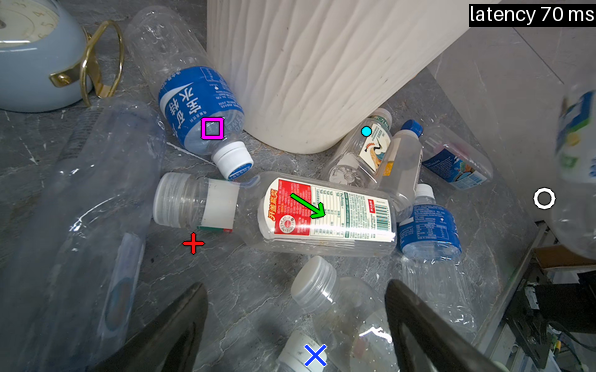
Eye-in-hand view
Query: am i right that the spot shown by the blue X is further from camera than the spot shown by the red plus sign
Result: No.
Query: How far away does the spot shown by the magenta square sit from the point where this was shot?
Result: 17.7 centimeters.
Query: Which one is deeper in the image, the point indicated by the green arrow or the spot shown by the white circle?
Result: The spot shown by the white circle.
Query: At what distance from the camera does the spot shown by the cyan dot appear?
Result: 26.3 centimeters.
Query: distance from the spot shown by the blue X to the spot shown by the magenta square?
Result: 17.9 centimeters.
